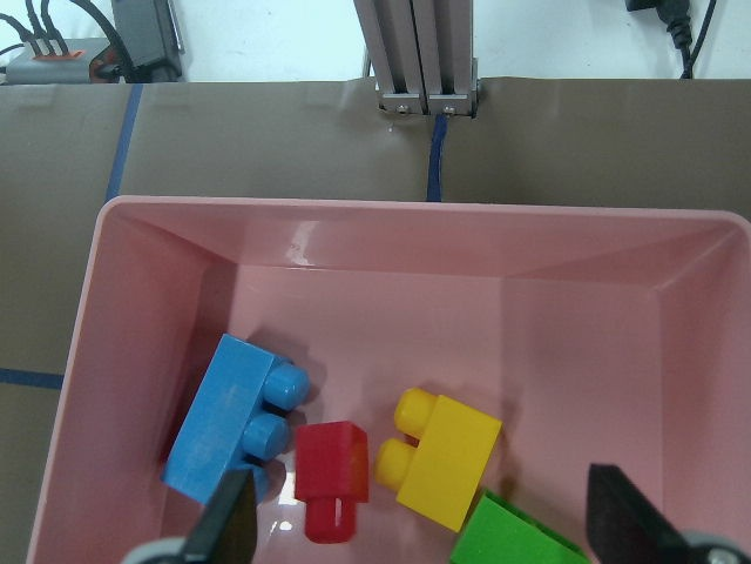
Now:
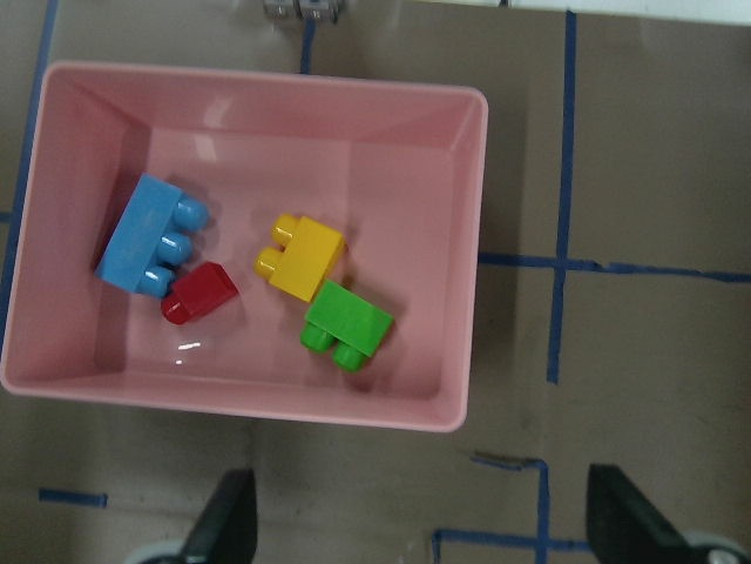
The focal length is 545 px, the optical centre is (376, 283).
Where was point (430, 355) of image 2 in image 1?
out of view
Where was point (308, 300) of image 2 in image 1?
[455, 529]
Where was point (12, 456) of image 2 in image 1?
out of view
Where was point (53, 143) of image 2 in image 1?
[105, 306]
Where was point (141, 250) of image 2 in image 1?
[220, 444]
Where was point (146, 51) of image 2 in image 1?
[233, 168]
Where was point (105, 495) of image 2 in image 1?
out of view
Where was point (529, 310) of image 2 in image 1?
out of view
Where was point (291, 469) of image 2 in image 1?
out of view
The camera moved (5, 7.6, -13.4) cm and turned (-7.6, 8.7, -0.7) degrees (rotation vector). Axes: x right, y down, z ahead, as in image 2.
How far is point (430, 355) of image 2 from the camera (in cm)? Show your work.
In image 1: out of view, so can't triangulate
Depth ≈ 46.7 cm
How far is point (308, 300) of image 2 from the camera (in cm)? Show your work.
In image 1: (455, 529)
Lens distortion: small
With the camera's turn undone = (455, 529) rotated by (7.6, -8.7, 0.7) degrees = (367, 445)
Disparity in y = 445 - 300 = 145 px
Pixels from centre = 445 - 283 = 162 px
Depth = (focal length · move down - pixels from centre · move ahead) / disparity = (545 · 7.6 - 162 · (-13.4)) / 145 = (4142 - (-2170.8)) / 145 = 6312.8 / 145 = 43.5 cm
